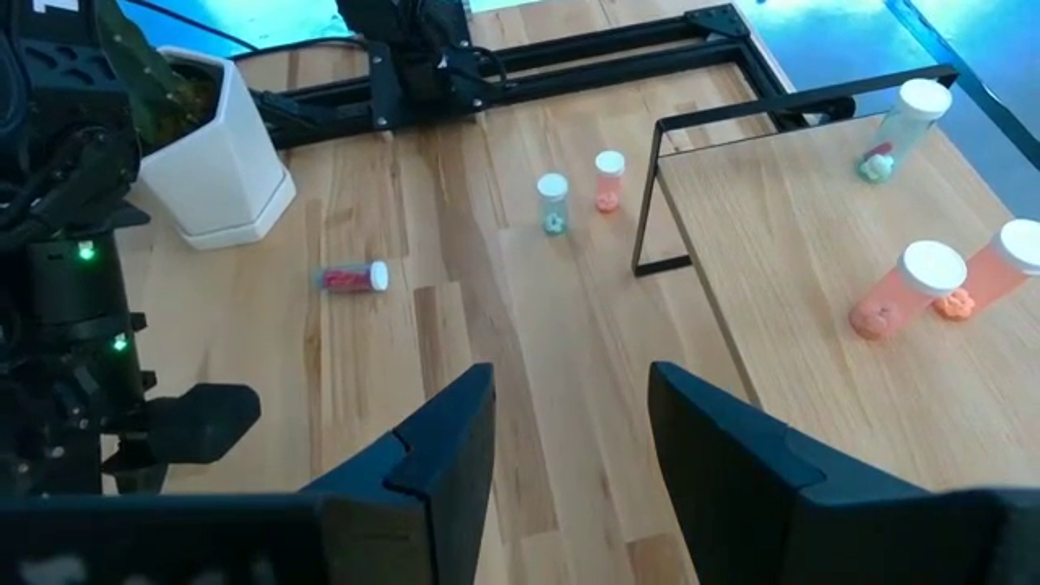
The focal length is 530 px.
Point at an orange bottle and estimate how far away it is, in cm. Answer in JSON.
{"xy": [1005, 262], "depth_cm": 24.9}
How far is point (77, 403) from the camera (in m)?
0.253
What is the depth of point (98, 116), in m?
0.248
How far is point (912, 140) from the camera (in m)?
0.317
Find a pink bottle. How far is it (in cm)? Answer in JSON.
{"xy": [927, 277], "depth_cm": 23.9}
